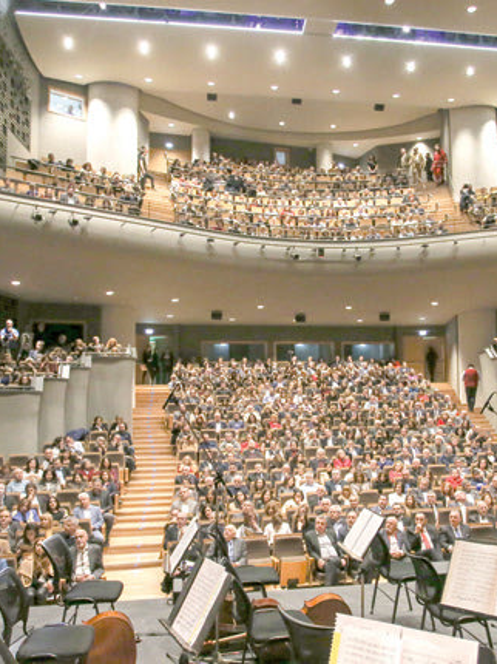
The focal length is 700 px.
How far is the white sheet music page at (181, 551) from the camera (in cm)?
481.8
